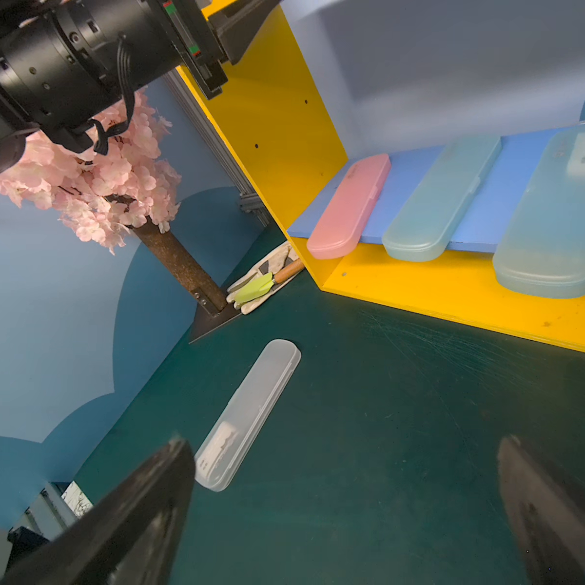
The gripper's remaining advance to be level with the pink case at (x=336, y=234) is 35.6 cm.
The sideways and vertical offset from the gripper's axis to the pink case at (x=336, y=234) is 0.7 cm to the left and 6.5 cm down.
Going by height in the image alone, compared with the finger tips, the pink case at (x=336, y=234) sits higher.
